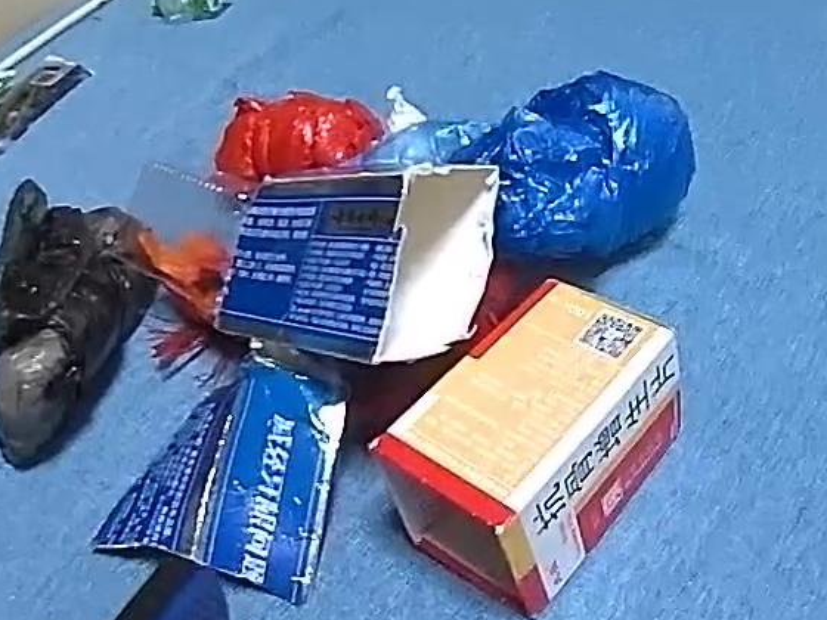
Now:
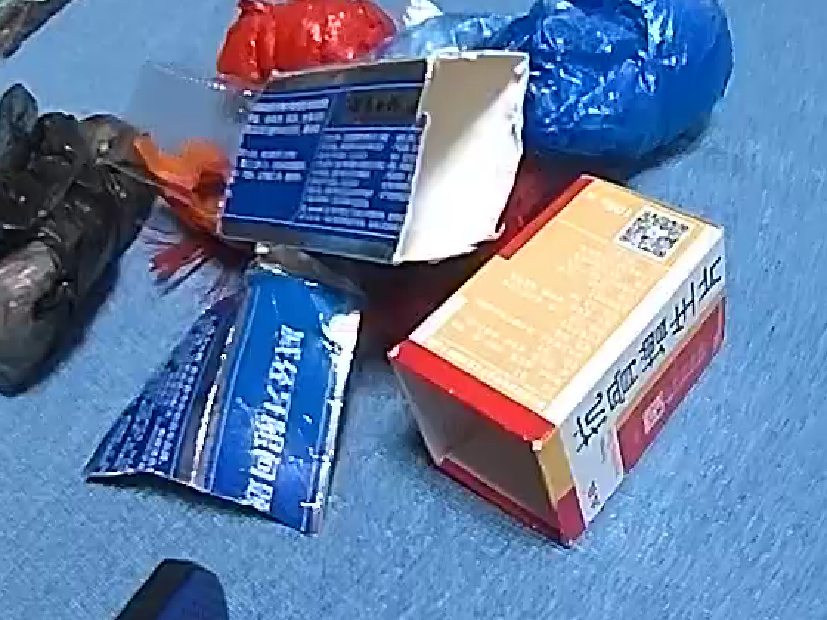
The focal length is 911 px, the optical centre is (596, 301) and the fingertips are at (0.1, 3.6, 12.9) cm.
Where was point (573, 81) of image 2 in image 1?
[541, 189]
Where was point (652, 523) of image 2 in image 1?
[610, 598]
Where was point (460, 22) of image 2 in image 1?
[439, 129]
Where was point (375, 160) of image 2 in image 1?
[357, 267]
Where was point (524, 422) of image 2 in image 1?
[489, 509]
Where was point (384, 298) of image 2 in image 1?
[367, 392]
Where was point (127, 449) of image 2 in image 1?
[132, 524]
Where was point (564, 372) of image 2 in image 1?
[525, 464]
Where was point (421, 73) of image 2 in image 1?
[398, 188]
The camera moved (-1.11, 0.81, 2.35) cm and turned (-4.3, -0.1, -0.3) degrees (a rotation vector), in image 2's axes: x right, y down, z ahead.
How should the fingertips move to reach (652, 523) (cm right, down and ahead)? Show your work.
Match in image 1: (610, 598)
Lens distortion: small
Corrected for the turn = (610, 598) rotated by (4.3, 0.1, 0.3) degrees = (610, 524)
Shift in x = 610 - 652 = -42 px
Pixels from centre = 610 - 596 = 14 px
Depth = (focal length * move right - pixels from centre * move ahead) / shift = (911 * (-1.11) - 14 * 2.35) / (-42) = (-1011.21 - 32.9) / (-42) = -1044.11 / (-42) = 24.9 cm
Right of the camera: about 1.5 cm
Down from the camera: about 6.2 cm
Offset = (right, down, depth) - fingertips = (1.5, 6.2, 24.9) - (0.1, 3.6, 12.9) = (1.4, 2.6, 12.0) cm
Would closing now pinch that exact spot? no
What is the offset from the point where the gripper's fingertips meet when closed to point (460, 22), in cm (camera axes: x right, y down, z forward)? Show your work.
Match in image 1: (439, 129)
Lens distortion: too large to triangulate
Depth: about 30.5 cm
Right of the camera: about -4.8 cm
Down from the camera: about -9.7 cm
Offset = (right, down, depth) - fingertips = (-4.8, -9.7, 30.5) - (0.1, 3.6, 12.9) = (-4.9, -13.3, 17.6) cm
Would closing now pinch that exact spot? no
